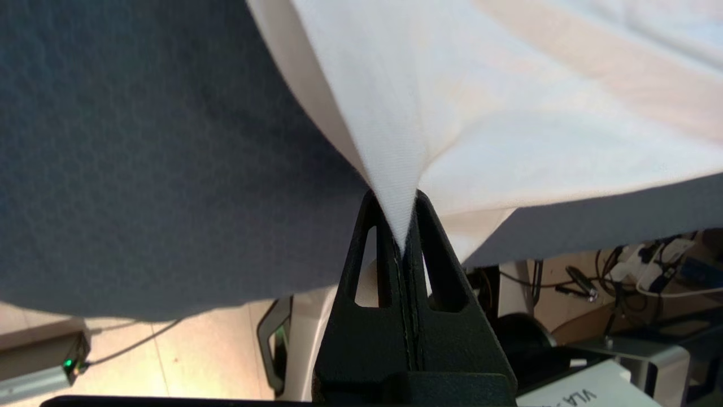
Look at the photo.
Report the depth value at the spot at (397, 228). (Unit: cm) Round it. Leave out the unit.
10
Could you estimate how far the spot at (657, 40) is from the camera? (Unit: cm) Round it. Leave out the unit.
19
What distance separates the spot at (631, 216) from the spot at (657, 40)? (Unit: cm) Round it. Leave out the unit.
15
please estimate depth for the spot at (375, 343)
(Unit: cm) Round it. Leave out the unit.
8
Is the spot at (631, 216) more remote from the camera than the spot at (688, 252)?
no
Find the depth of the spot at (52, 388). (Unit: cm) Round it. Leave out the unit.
66
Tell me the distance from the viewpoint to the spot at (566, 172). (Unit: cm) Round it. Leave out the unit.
19
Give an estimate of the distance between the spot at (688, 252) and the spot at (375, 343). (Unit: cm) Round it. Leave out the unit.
149
